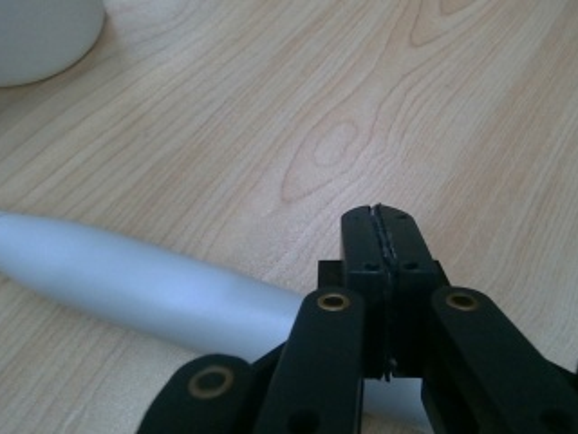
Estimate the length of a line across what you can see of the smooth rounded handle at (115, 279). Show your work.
Physical size ~ 2.3 cm
Edge pixels: (104, 318), (129, 238)
Size in pixels = sqrt((129 - 104)**2 + (318 - 238)**2) = 84 px
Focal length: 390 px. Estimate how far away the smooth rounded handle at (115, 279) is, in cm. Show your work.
Depth = focal length * physical size / size in pixels = 390 * 2.3 / 84 = 10.7 cm
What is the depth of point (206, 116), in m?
0.152
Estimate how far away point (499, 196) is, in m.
0.149
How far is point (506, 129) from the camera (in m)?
0.162
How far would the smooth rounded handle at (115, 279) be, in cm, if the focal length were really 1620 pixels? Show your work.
Depth = focal length * physical size / size in pixels = 1620 * 2.3 / 84 = 44.4 cm
